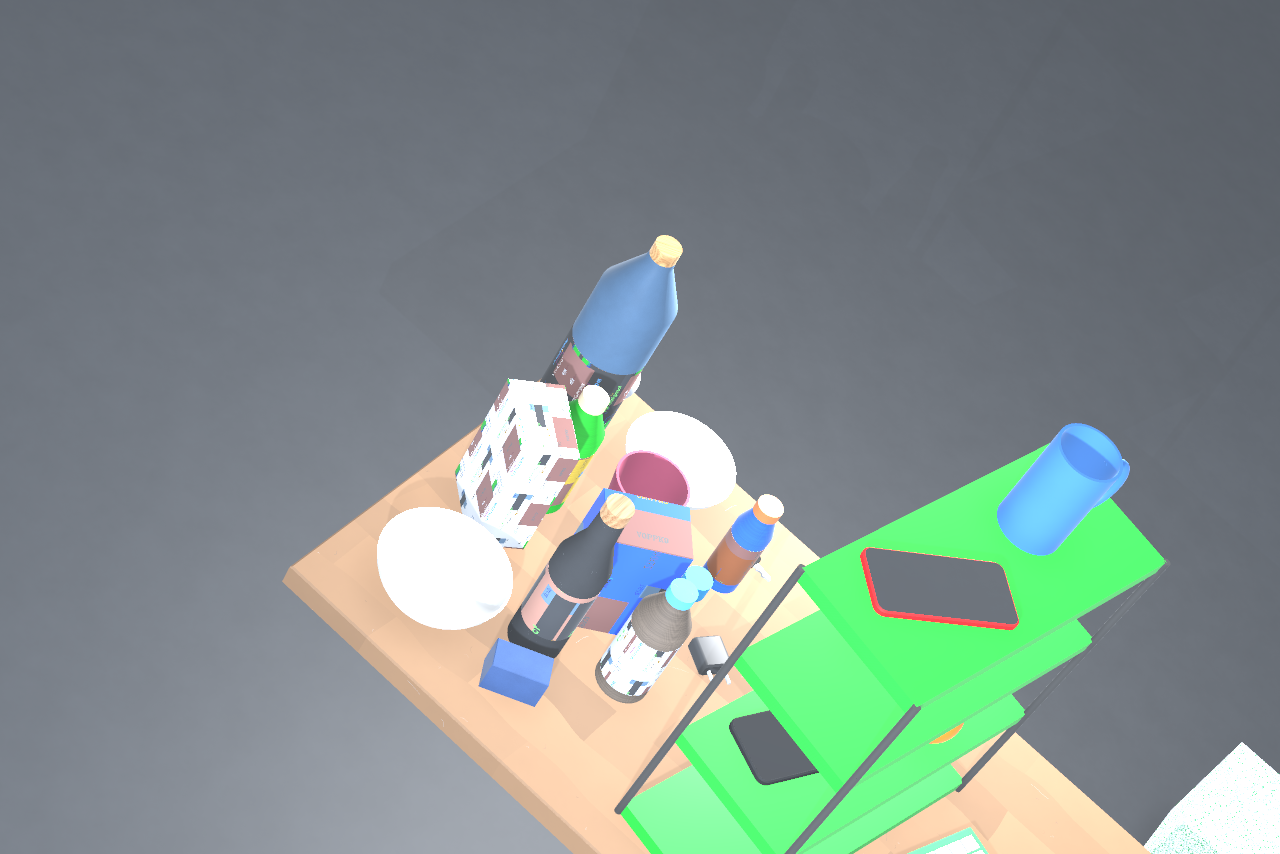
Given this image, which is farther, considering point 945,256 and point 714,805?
point 945,256

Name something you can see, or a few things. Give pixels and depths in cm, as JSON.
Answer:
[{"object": "bowl", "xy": [687, 453], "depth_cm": 295.7}]

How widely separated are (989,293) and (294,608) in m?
1.57

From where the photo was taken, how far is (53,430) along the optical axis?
3630 millimetres

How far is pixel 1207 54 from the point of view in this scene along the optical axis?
5.40 m

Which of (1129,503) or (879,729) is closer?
(879,729)

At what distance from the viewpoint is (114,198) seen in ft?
12.94

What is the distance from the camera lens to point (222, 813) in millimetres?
3359

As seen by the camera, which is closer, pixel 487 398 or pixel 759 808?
pixel 759 808

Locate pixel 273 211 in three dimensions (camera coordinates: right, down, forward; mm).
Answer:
(-562, -331, 4059)

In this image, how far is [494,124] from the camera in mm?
4388

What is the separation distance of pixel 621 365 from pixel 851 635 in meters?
0.56

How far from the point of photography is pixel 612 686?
8.848 feet

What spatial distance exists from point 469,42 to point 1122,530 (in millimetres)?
2234

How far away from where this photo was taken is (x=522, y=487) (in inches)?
106.11

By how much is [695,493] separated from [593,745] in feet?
1.25

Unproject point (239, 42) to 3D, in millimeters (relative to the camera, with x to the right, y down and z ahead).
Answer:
(-646, -620, 4265)

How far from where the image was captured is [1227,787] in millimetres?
3811
